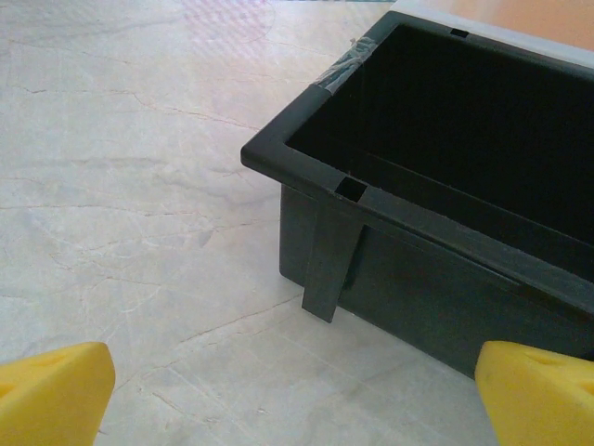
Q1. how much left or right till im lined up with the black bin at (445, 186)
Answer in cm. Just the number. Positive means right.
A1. 8.7

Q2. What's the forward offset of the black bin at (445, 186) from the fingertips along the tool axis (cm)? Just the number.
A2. 12.6

